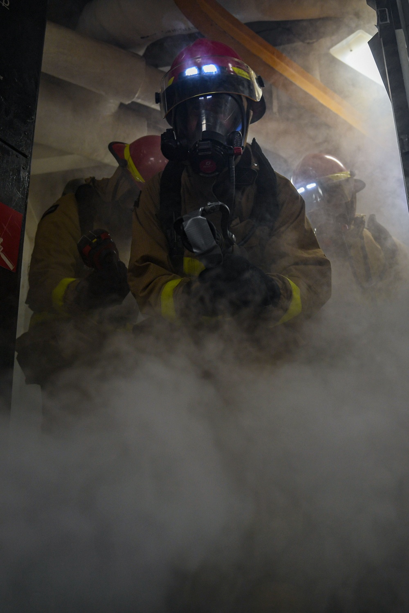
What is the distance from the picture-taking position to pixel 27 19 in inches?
68.6

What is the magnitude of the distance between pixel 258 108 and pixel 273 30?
64.2 inches

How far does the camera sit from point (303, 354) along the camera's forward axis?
1.78m

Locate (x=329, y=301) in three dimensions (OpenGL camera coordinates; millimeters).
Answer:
(563, 23, -2219)

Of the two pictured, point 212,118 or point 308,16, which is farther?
point 308,16

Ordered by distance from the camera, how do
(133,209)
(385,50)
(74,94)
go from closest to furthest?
(385,50) < (133,209) < (74,94)

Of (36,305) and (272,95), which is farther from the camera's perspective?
(272,95)

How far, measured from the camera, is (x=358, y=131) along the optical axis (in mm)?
3330

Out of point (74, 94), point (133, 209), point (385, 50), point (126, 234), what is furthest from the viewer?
point (74, 94)

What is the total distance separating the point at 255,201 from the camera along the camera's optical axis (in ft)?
6.48

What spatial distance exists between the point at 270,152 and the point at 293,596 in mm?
3052

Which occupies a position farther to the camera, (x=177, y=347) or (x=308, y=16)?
(x=308, y=16)

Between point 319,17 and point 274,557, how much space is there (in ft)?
10.5

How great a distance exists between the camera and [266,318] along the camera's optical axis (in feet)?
5.40

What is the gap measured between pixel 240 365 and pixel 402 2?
4.43 ft

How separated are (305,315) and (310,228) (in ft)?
1.29

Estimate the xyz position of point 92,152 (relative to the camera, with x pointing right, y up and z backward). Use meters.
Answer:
(-0.81, 1.11, -3.57)

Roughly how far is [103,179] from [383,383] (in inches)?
70.4

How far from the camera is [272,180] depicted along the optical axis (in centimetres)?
196

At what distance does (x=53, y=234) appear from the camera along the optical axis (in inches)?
91.2

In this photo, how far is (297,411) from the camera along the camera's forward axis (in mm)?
1606

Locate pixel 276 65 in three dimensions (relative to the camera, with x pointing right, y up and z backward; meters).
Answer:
(0.44, 1.48, -3.02)

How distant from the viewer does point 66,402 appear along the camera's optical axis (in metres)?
1.77
